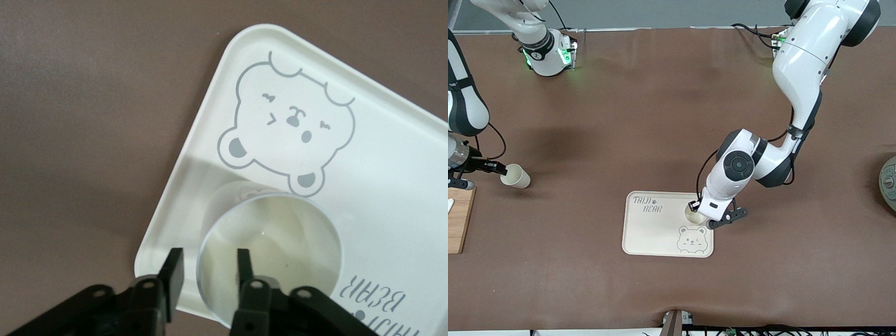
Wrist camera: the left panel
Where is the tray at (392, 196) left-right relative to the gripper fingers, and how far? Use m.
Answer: right: 0.151m
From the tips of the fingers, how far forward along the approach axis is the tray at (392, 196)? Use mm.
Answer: 66mm
